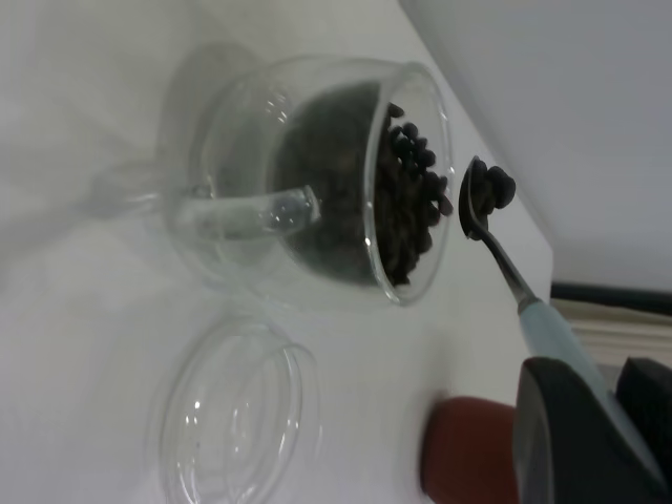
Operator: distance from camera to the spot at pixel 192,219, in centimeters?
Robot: 24.9
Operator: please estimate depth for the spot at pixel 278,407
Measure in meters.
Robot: 0.316
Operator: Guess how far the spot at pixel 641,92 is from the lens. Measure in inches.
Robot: 20.7
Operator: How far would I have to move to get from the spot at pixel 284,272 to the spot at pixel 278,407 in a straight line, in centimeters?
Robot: 6.7
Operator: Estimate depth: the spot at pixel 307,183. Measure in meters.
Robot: 0.217
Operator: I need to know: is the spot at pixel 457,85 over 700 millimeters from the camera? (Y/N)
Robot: N
